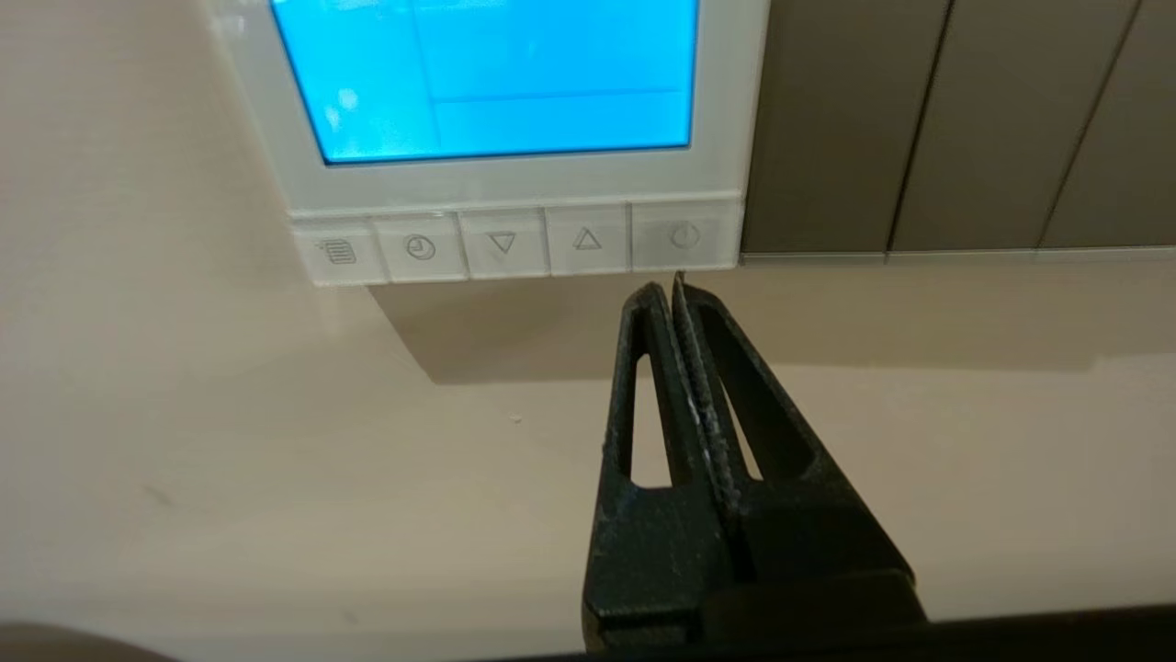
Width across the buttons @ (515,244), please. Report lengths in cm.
Roughly 1.6 centimeters

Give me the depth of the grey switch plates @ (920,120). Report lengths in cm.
Roughly 9.8 centimeters

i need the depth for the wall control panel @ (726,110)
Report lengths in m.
Roughly 0.096 meters

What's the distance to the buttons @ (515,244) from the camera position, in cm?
Roughly 11.1 centimeters

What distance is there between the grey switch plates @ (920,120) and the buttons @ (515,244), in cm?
Roughly 7.3 centimeters

